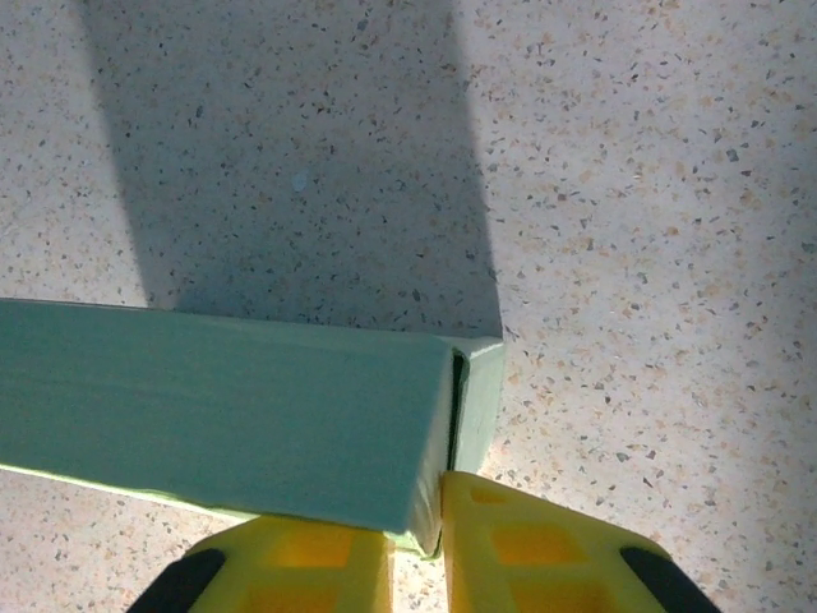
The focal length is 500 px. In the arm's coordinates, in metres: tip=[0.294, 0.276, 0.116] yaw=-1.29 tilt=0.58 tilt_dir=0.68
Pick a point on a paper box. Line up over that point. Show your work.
Paper box: pixel (217, 414)
Going straight down, the gripper lands at: (417, 497)
Offset right in the image ~ -0.034 m
Offset up in the image ~ 0.017 m
Image right, in the arm's axes = (cos(yaw), sin(yaw)) = (cos(-1.29), sin(-1.29)) = (0.277, -0.961)
Image up, in the arm's axes = (-sin(yaw), cos(yaw)) = (0.961, 0.277)
Move = offset right * image right + offset up * image up = -0.034 * (0.277, -0.961) + 0.017 * (0.961, 0.277) = (0.007, 0.037) m
Target = tip + move = (0.294, 0.276) + (0.007, 0.037) = (0.301, 0.313) m
Distance to move = sqrt(0.007**2 + 0.037**2) = 0.038 m
Lined up before the move (within 0.02 m)? 0.038 >= 0.02, so no
